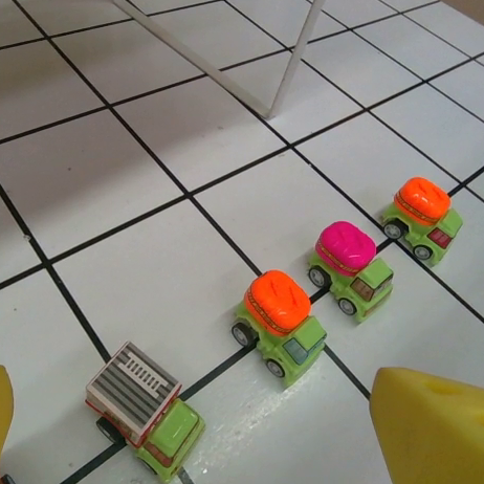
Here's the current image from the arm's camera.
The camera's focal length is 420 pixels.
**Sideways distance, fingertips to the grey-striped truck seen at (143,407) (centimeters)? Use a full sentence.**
Relative to the jaws, the side-to-side position of the grey-striped truck seen at (143,407) is 1.8 cm left.

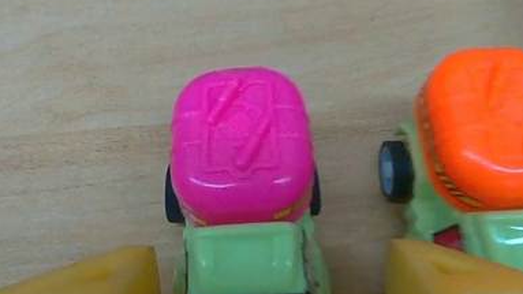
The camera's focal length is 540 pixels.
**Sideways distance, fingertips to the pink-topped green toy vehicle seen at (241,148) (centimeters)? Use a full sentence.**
Relative to the jaws, the side-to-side position of the pink-topped green toy vehicle seen at (241,148) is 0.5 cm left.

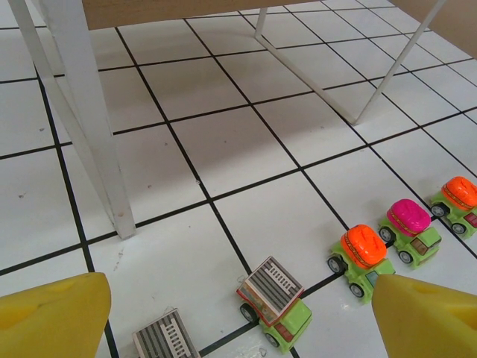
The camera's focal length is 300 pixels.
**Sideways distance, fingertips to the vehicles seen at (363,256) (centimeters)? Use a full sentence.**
Relative to the jaws, the side-to-side position of the vehicles seen at (363,256) is 8.7 cm right.

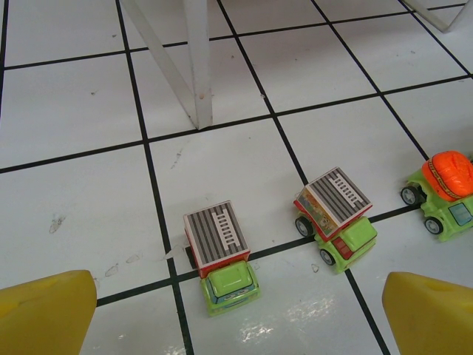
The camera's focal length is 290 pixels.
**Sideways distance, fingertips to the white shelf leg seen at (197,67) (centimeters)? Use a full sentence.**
Relative to the jaws, the side-to-side position of the white shelf leg seen at (197,67) is 2.3 cm left.

